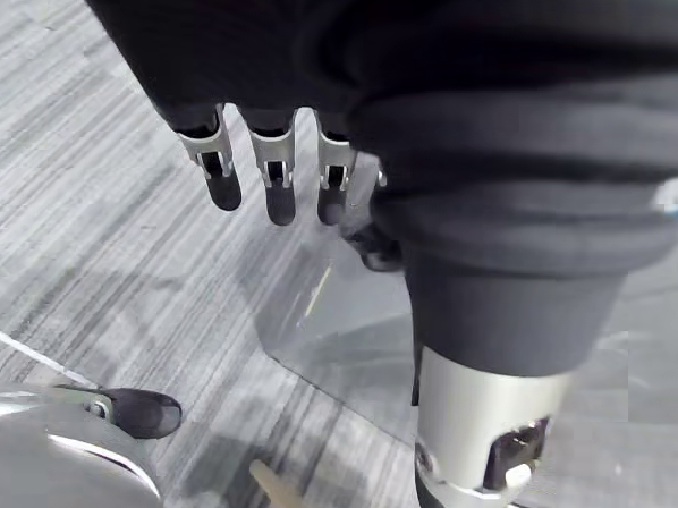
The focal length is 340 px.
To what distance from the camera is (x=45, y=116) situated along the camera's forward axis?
60.2 cm

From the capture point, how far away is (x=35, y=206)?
1.804ft

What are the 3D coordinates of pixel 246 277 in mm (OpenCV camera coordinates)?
(-168, 43, 622)

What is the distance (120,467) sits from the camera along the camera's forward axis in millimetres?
178

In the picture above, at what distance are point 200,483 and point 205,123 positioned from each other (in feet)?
1.866

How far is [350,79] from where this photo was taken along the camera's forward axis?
5.8 centimetres

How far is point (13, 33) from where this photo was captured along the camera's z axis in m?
0.628

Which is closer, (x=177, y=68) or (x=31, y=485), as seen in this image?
(x=177, y=68)

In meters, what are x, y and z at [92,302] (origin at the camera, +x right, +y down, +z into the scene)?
(-0.376, 0.074, 0.528)

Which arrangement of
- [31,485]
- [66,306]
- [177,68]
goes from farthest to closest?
1. [66,306]
2. [31,485]
3. [177,68]

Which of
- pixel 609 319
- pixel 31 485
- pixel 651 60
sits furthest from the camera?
pixel 609 319

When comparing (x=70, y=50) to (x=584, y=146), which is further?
(x=70, y=50)

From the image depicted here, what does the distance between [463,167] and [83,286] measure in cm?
63.4

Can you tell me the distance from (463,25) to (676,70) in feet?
0.080

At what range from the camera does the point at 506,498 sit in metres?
0.079

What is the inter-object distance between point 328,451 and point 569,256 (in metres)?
0.635

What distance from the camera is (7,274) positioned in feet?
1.654

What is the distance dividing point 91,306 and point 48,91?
0.398 meters

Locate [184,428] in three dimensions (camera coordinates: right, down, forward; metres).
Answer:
(-0.236, 0.265, 0.516)

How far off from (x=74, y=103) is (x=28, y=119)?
74mm

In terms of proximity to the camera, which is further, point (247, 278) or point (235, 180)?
point (247, 278)

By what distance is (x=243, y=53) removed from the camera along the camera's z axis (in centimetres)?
6.1

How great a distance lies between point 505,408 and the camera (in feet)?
0.219
